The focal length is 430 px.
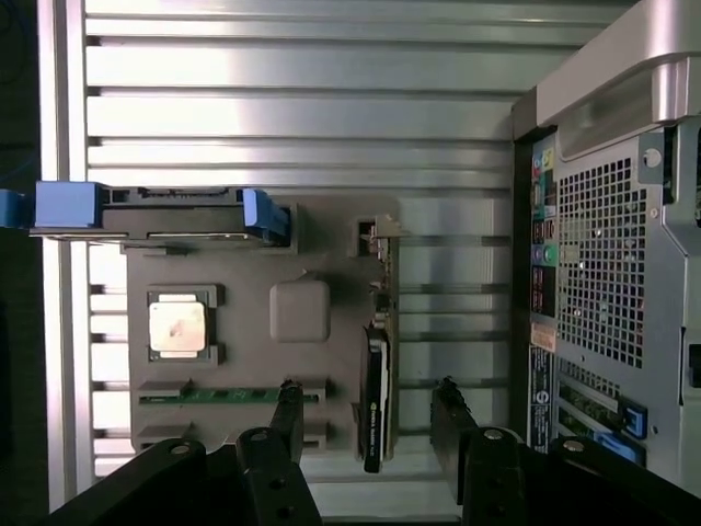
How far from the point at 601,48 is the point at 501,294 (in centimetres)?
19.2

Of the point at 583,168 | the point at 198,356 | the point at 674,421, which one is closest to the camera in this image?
the point at 674,421

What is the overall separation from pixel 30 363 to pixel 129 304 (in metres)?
1.143

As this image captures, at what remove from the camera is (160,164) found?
1.146 ft

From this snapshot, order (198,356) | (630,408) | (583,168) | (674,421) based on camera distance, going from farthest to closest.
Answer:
(198,356) > (583,168) > (630,408) > (674,421)

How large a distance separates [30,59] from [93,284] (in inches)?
47.04

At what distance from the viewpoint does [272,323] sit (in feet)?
0.689

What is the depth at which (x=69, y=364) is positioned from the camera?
1.157ft

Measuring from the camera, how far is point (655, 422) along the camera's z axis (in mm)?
207

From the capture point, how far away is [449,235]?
35.6 cm

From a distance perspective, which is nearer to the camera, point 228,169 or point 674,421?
point 674,421

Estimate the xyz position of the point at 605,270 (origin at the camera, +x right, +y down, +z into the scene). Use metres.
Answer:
(0.148, 0.001, 0.248)

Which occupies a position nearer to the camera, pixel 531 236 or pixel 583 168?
pixel 583 168

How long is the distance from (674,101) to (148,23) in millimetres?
366

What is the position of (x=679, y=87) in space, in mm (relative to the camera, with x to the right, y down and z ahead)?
(149, -82, 192)

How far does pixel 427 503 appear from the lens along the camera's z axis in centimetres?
36.3

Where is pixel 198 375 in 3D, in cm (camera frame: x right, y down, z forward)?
(-12.1, 8.6, 34.6)

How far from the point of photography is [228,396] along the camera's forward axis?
0.331 metres

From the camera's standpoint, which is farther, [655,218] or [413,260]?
[413,260]

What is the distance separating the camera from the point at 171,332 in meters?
0.330

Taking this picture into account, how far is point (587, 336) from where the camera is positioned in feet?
0.869

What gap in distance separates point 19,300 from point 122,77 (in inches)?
45.34

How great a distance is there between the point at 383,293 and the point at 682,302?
0.515ft
